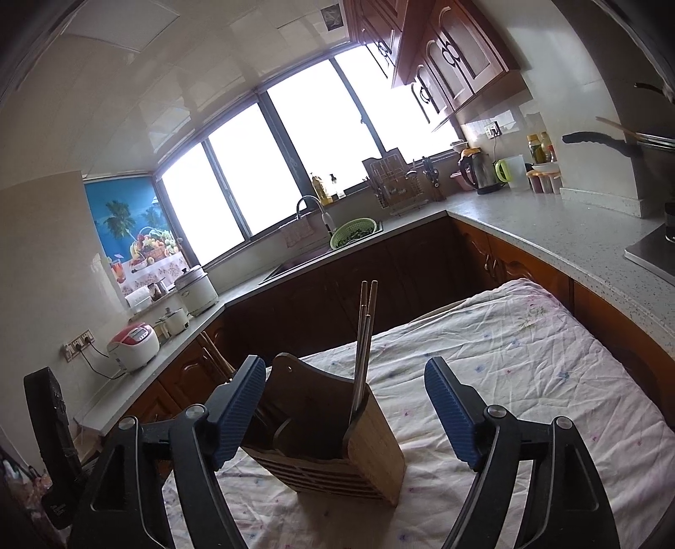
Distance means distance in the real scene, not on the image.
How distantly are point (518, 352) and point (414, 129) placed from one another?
1.951m

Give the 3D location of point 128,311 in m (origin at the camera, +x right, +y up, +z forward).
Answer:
(-1.466, -0.147, 1.331)

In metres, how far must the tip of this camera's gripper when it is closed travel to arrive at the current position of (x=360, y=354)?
0.064

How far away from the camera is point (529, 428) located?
65 millimetres

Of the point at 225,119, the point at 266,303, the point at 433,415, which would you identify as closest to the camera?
the point at 433,415

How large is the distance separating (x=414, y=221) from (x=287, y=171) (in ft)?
4.100

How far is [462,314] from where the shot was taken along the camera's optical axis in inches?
18.43

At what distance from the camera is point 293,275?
1429mm

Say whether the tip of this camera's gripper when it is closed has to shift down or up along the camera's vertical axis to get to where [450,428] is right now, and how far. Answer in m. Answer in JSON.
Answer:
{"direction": "down", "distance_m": 0.019}

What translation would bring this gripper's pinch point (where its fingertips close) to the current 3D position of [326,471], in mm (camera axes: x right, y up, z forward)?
(-16, -125, 62)

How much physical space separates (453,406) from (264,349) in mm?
1703

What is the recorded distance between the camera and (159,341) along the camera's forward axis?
1.290 metres

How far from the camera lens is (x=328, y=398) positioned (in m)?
0.232

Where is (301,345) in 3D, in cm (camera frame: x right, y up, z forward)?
(-26.6, -35.3, 161.6)

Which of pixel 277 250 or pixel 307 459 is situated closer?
pixel 307 459

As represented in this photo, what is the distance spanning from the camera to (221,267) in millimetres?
2152

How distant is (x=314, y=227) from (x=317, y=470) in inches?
70.60

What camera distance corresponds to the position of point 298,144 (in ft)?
6.113

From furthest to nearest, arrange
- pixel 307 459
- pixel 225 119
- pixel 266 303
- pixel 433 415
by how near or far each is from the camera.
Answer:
pixel 225 119 > pixel 266 303 > pixel 433 415 > pixel 307 459

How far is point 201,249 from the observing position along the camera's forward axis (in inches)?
89.83

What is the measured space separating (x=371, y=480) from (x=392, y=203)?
1.607m

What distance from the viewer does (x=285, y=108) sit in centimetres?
175.0

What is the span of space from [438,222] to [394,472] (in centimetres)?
120.8

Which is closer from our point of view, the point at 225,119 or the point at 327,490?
the point at 327,490

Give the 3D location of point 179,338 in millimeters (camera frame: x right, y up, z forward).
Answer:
(-923, -276, 1244)

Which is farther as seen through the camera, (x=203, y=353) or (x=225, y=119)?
(x=225, y=119)

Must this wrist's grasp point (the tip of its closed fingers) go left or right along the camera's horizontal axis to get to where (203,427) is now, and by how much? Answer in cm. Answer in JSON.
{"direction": "left", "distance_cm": 4.9}
